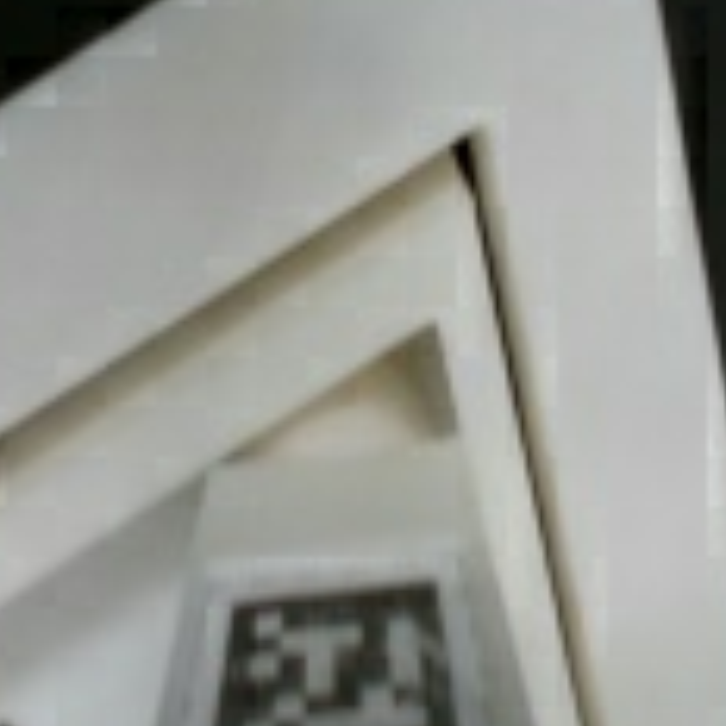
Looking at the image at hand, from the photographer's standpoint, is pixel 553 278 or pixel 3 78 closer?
pixel 553 278

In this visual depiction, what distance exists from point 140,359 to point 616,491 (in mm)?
56

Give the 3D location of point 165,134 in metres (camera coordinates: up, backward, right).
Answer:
(0.014, -0.109, -0.022)

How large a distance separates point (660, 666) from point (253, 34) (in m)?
0.063

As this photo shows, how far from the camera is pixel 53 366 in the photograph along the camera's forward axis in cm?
11.2

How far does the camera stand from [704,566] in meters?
0.117

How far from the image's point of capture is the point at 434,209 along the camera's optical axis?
110 mm

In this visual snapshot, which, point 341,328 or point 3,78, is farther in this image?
point 3,78

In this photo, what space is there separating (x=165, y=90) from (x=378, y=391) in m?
0.033

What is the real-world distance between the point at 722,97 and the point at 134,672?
0.310 feet

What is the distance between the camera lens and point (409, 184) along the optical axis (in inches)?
4.39

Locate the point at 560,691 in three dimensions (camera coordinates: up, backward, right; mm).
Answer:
(-22, -120, 23)

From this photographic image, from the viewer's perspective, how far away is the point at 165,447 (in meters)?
0.113

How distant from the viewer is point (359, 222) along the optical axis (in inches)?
4.41

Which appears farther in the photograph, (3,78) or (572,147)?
(3,78)

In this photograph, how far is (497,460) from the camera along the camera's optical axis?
4.48 inches

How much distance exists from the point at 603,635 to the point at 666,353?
0.066ft

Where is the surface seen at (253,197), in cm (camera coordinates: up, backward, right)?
(1.0, -11.0, -1.2)

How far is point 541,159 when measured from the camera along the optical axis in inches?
4.35

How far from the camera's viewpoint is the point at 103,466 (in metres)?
0.113
